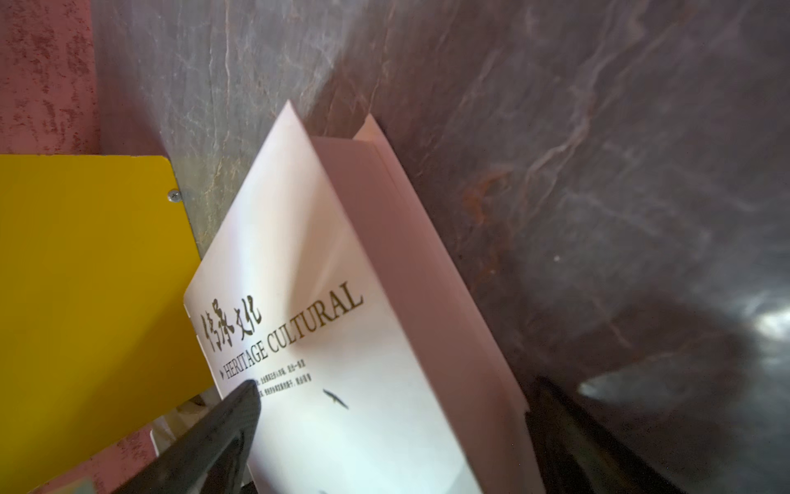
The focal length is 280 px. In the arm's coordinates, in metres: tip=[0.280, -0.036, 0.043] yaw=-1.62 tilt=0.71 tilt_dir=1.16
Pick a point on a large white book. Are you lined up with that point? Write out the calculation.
Large white book: at (330, 304)
Spot straight below the gripper: (387, 399)
Offset right in the image ~ -0.012 m
Offset up in the image ~ 0.034 m
Image right, in the arm's axes = (cos(yaw), sin(yaw)) = (cos(-1.62), sin(-1.62)) = (-0.049, -0.999)
Image up, in the arm's axes = (-sin(yaw), cos(yaw)) = (0.999, -0.049)
Move = offset right * image right + offset up * image up = -0.012 * (-0.049, -0.999) + 0.034 * (0.999, -0.049) = (0.035, 0.010) m
New position = tip + move = (0.280, -0.036) + (0.035, 0.010) = (0.315, -0.026) m
Distance to move = sqrt(0.035**2 + 0.010**2) = 0.036 m
Lined up (within 0.02 m)? 0.036 >= 0.02, so no
